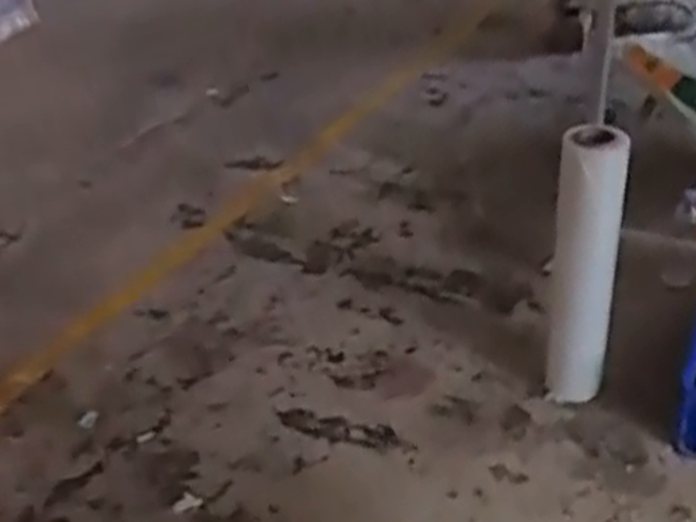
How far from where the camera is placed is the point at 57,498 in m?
1.722

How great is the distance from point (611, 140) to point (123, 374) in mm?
1080

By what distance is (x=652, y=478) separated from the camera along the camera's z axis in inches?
63.95

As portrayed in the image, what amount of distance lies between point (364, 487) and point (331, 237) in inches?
39.07

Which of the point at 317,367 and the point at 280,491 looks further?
the point at 317,367

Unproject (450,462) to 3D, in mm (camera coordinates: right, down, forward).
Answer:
(178, 351, 1684)

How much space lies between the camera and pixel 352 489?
1.626m

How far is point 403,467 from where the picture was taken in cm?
167.5

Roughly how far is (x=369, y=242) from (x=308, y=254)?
7.12 inches

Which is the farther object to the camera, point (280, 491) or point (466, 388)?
point (466, 388)

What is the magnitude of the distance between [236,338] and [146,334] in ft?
0.704

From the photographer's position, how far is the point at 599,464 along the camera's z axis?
163.7 cm

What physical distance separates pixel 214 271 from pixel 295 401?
52.0 centimetres

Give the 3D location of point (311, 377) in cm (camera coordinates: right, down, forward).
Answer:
(-7.1, 22.9, 191.2)

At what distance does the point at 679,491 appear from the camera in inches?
62.58

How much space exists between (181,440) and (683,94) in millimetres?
1520

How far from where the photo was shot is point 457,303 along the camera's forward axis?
2057 millimetres

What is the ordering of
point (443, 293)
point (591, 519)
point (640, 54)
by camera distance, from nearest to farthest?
1. point (591, 519)
2. point (443, 293)
3. point (640, 54)

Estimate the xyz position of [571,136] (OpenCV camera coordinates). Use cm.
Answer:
(35.8, -20.0, 154.6)

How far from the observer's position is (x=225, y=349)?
2.030 metres

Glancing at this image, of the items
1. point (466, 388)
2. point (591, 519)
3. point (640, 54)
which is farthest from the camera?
point (640, 54)

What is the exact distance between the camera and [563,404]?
1.801 meters

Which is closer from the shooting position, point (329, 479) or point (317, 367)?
point (329, 479)
